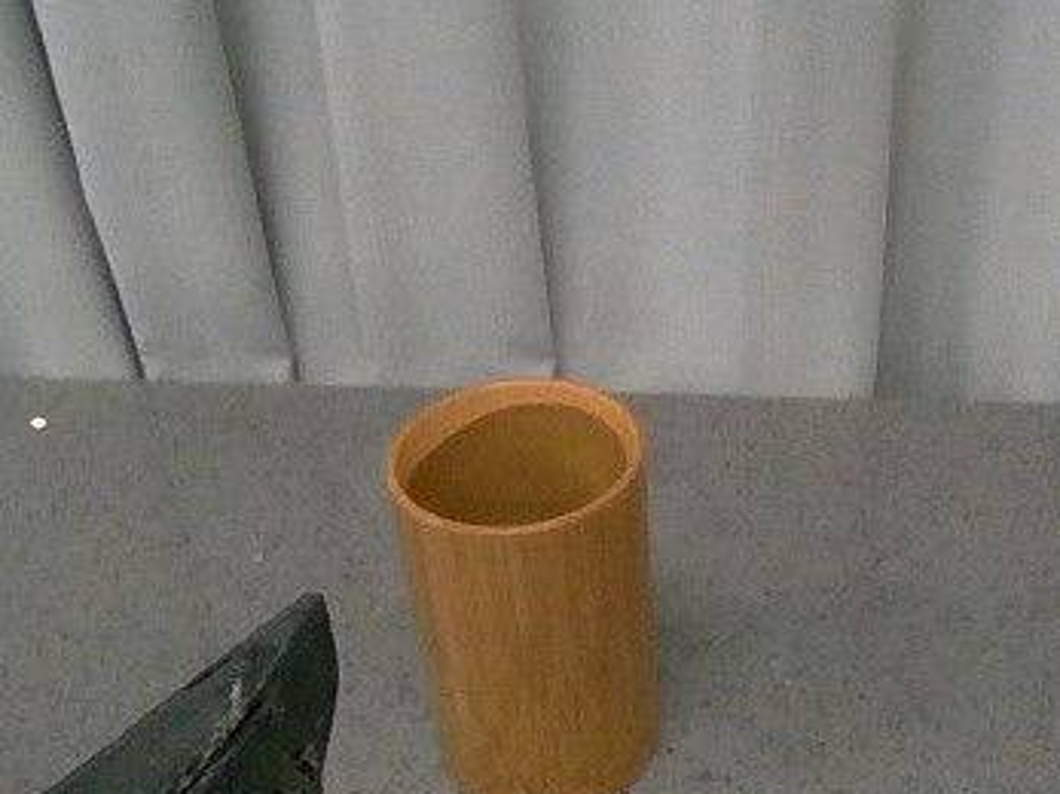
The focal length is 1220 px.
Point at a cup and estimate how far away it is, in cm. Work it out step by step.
Location: (514, 477)
Opposite edges: (416, 606), (651, 590)
Size in the image = √((651 − 416)² + (606 − 590)²) = 236 px
Physical size ≈ 7.6 cm
Distance = focal length × physical size ÷ size in the image = 1220 × 7.6 ÷ 236 = 39.3 cm
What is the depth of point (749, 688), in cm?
47.0
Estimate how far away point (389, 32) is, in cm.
54.0
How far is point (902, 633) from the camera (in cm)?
49.6
